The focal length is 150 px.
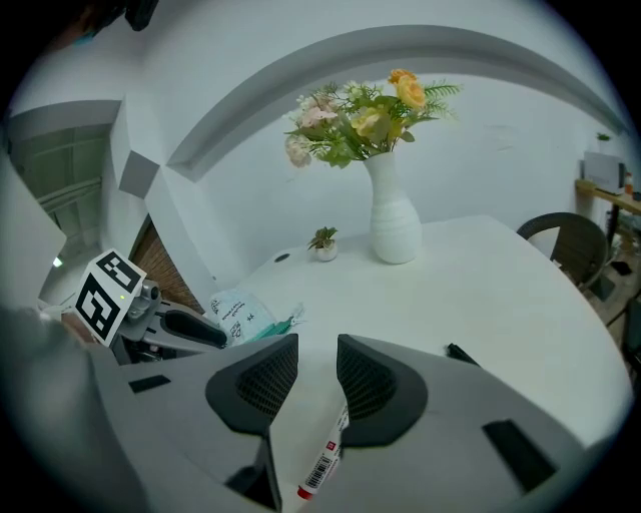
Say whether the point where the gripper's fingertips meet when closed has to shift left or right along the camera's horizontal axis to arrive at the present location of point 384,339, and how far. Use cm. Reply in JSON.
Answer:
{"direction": "right", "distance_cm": 8.7}

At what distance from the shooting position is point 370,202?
0.589m

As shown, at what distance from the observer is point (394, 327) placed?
16.6cm

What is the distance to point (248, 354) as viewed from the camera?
65mm

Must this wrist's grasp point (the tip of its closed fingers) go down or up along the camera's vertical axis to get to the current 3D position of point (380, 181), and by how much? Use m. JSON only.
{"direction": "up", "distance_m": 0.188}

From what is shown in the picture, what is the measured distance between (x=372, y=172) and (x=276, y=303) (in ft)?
1.028

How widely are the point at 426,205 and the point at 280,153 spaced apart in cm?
65.8

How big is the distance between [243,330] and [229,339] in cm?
3.3

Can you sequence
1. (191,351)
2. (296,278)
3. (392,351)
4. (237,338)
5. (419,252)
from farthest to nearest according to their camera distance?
1. (296,278)
2. (419,252)
3. (237,338)
4. (191,351)
5. (392,351)

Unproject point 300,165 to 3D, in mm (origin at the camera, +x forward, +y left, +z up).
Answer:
(246, 28, 173)

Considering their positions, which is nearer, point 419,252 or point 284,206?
point 419,252

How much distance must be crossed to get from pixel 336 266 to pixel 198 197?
0.897 metres

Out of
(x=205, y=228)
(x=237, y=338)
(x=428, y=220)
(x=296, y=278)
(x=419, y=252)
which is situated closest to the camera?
(x=237, y=338)

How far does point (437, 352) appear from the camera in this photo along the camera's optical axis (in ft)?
0.380

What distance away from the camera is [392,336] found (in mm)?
157

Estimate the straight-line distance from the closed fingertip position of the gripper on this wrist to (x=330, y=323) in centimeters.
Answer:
11.7

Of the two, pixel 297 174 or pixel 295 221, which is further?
pixel 295 221

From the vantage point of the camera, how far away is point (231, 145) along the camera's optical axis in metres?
0.572

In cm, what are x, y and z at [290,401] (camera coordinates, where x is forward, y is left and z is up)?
(12.6, 2.7, -15.0)

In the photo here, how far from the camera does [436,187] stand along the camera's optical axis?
49.2 cm

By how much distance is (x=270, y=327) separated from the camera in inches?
8.60

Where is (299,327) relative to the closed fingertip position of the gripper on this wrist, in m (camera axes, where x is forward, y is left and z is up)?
(0.120, 0.019, -0.051)

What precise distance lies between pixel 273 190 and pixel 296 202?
0.124m

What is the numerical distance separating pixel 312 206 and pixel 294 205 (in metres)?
0.085

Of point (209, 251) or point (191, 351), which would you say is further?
point (209, 251)

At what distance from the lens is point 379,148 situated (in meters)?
0.198

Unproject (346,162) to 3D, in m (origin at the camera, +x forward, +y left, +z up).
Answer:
(0.233, -0.052, 0.172)
